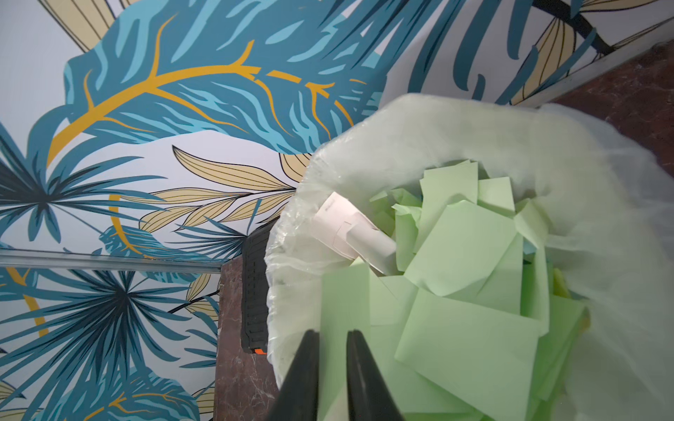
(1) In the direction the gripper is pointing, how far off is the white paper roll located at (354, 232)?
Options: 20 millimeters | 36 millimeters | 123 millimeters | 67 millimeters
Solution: 123 millimeters
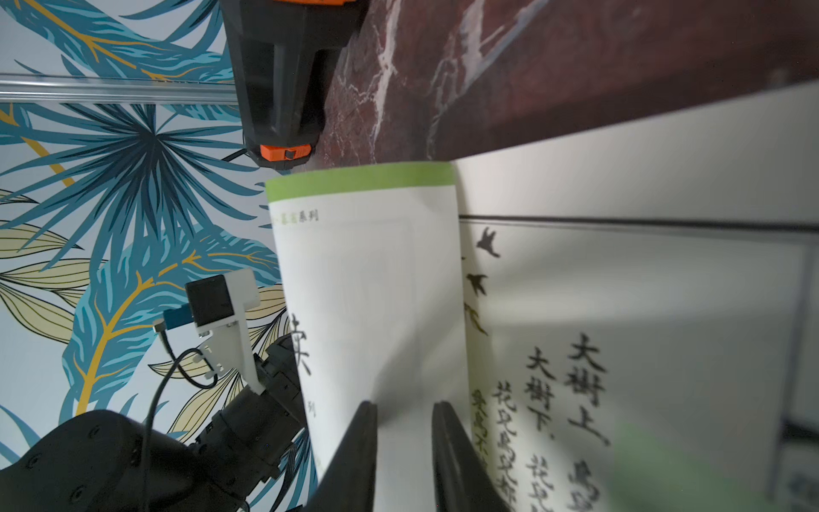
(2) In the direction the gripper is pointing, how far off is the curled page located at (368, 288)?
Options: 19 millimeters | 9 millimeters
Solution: 19 millimeters
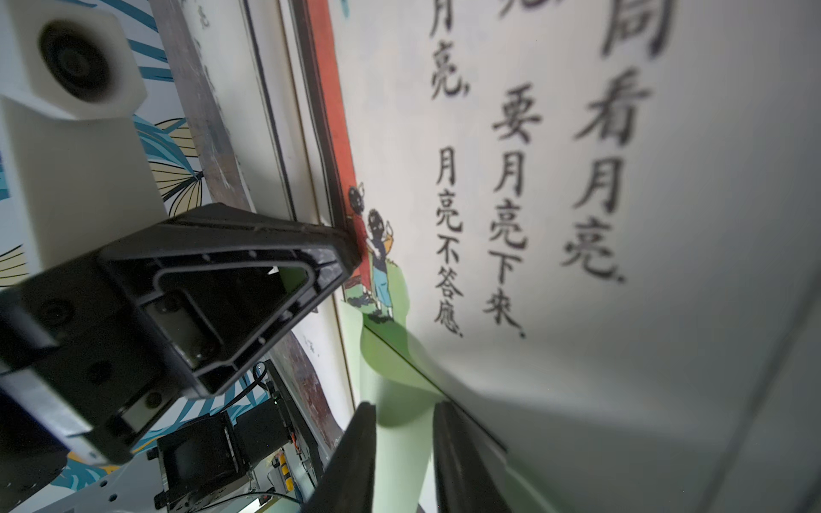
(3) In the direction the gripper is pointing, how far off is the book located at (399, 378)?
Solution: 11 millimeters.
